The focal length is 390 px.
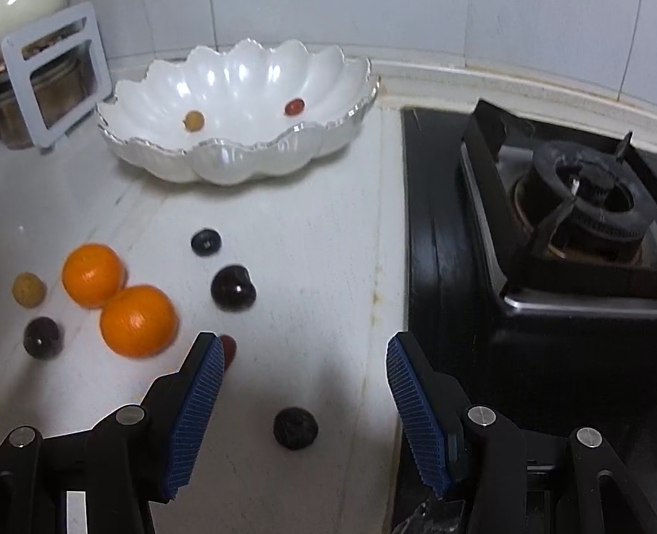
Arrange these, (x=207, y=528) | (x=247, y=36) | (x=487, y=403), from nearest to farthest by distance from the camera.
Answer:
(x=207, y=528) < (x=487, y=403) < (x=247, y=36)

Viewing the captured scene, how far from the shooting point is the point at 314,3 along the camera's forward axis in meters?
0.407

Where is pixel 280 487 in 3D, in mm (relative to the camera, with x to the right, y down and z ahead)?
(-22, 107, 165)

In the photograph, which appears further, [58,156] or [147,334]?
[58,156]

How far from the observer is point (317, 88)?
42.1cm

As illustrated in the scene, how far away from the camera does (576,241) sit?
23.9cm

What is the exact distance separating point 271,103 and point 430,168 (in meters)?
0.211

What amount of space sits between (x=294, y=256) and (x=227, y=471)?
0.501 ft

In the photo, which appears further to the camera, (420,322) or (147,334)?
(420,322)

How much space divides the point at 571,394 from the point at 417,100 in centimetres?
39.4

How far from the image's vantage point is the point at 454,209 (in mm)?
303

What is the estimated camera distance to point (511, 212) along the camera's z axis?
0.739 ft

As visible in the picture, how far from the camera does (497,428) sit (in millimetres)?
74

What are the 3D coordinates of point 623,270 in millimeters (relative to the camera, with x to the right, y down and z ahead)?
(188, 7, 194)

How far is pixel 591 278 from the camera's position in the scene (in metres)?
0.202

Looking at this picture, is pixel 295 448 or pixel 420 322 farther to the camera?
pixel 420 322

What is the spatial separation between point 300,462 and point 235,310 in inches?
4.13

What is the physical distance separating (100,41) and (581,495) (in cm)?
65.4

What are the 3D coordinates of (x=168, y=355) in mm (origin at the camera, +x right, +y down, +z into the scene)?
(-95, 55, 214)

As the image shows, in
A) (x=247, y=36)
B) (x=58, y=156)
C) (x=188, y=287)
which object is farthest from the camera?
(x=247, y=36)

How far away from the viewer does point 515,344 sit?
21.4 centimetres

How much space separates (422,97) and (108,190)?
0.396m

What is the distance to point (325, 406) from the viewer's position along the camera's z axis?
197 mm
